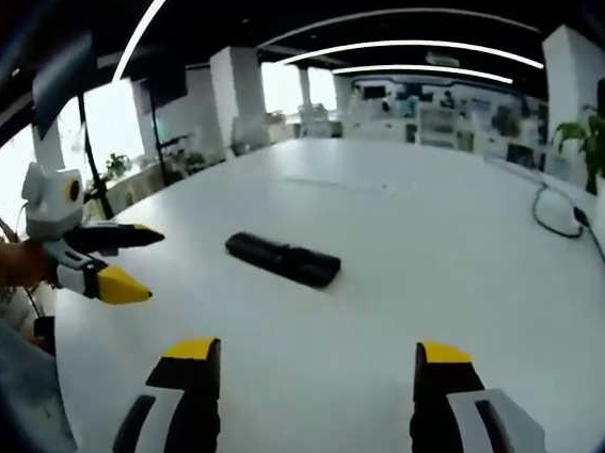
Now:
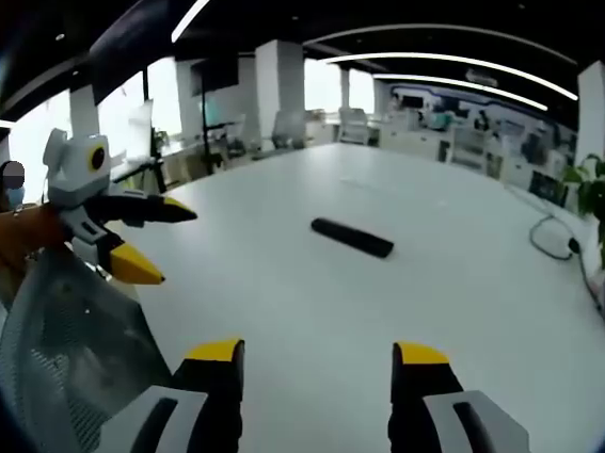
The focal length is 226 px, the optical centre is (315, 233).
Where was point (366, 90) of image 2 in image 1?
[327, 86]
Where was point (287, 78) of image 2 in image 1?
[243, 84]
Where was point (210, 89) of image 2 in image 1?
[160, 105]
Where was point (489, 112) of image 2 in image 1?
[453, 92]
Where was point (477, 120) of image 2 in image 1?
[442, 101]
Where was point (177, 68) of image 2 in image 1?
[133, 89]
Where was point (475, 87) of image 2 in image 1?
[437, 70]
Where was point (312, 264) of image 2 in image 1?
[218, 311]
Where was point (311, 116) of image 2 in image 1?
[271, 119]
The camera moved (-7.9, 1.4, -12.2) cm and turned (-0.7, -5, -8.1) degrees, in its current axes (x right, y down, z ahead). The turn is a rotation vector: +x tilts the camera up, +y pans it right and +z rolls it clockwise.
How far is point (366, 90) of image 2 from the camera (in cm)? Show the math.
Same point in image 1: (327, 86)
Lens distortion: too large to triangulate
Depth by eye ~ 457.0 cm
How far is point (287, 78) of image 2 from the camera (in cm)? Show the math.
Same point in image 1: (243, 84)
Lens distortion: too large to triangulate
Depth by eye ~ 325.4 cm
